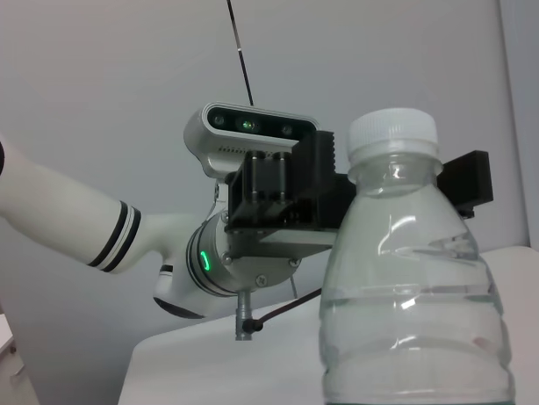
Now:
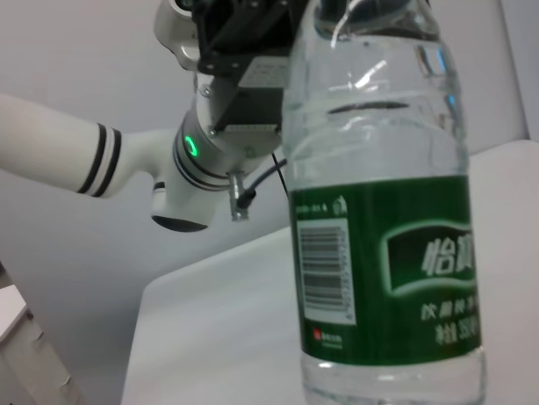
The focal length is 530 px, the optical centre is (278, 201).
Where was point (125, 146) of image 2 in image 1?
[142, 226]
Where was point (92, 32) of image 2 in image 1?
[124, 98]
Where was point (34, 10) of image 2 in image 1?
[73, 70]
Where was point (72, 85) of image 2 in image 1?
[97, 143]
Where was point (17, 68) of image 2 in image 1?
[47, 121]
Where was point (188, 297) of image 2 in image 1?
[177, 365]
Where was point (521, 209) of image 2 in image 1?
[516, 321]
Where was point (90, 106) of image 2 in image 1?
[111, 165]
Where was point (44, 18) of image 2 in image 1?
[81, 79]
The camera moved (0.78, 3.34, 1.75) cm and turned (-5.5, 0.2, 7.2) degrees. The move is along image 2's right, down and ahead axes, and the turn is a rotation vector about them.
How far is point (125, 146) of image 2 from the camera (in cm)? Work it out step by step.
In image 1: (142, 226)
Lens distortion: small
With the camera's turn undone = (142, 226) rotated by (5.5, -0.2, -7.2) degrees = (141, 192)
Disparity in y = 192 − 146 = 46 px
Pixels from centre = 192 − 201 = -9 px
Depth = (focal length × move down − pixels from centre × move ahead) ÷ disparity = (530 × 3.34 − (-9) × 1.75) ÷ 46 = (1770.2 − (-15.75)) ÷ 46 = 1785.95 ÷ 46 = 38.8 cm
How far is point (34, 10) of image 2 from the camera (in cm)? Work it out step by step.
In image 1: (73, 70)
Lens distortion: small
With the camera's turn undone = (73, 70) rotated by (5.5, -0.2, -7.2) degrees = (47, 42)
Disparity in y = 42 − 10 = 32 px
Pixels from centre = 42 − 201 = -159 px
Depth = (focal length × move down − pixels from centre × move ahead) ÷ disparity = (530 × 3.34 − (-159) × 1.75) ÷ 32 = (1770.2 − (-278.25)) ÷ 32 = 2048.45 ÷ 32 = 64.0 cm
